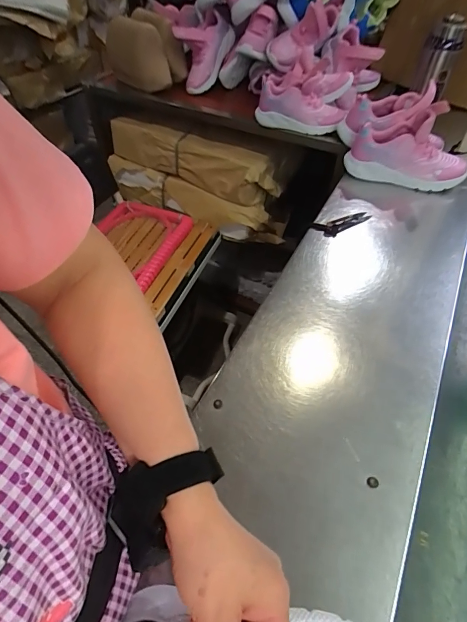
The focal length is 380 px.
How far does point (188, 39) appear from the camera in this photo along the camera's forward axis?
1022 mm

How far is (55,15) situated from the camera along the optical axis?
1.326 metres

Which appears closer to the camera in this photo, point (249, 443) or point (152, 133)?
point (249, 443)

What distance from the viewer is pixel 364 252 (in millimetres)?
706

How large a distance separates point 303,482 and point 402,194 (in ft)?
2.117

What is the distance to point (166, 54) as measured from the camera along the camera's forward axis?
1106mm

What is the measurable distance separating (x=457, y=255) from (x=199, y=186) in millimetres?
730

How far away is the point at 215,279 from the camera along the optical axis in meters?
1.508

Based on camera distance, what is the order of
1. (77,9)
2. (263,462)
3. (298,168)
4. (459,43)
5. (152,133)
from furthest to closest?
(77,9)
(152,133)
(298,168)
(459,43)
(263,462)

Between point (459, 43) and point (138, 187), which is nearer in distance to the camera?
point (459, 43)

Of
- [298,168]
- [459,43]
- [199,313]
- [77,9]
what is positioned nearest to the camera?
[459,43]

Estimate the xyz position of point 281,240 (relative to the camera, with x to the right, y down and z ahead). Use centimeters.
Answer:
(14.3, -20.9, 114.5)

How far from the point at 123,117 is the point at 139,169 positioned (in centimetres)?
15.1

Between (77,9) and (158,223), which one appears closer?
(158,223)

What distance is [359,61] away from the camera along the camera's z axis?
89.9 cm

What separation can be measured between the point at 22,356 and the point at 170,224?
0.940 m

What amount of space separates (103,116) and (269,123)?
60.6cm

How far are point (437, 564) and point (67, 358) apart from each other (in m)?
0.420

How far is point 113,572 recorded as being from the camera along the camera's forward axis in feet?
0.994

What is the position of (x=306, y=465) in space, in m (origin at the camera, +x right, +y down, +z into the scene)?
(0.084, 0.177, 0.441)

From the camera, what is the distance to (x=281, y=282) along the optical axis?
625mm

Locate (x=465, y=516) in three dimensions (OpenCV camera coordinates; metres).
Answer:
(0.257, 0.228, 0.426)

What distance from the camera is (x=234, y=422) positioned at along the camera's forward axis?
474 mm
